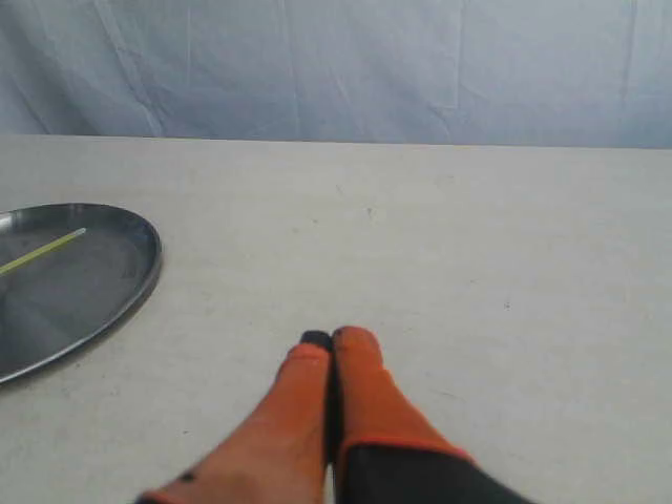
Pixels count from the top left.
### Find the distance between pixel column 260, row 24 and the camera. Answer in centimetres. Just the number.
73.6

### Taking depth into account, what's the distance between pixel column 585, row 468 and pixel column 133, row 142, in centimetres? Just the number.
67.7

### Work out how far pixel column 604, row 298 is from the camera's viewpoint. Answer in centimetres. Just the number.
39.9

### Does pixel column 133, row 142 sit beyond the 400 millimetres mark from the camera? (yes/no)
yes

